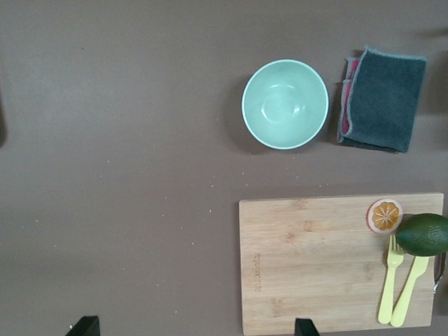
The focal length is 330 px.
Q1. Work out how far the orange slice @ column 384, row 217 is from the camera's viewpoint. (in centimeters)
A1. 52.6 centimeters

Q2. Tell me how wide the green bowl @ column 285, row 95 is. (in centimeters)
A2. 11.9 centimeters

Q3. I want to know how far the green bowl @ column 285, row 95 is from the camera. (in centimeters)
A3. 48.9 centimeters

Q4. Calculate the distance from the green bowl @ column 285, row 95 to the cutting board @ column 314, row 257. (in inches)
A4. 10.3 inches

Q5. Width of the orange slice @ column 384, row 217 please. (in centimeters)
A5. 5.5 centimeters

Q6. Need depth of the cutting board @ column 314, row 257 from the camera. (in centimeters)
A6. 54.3 centimeters

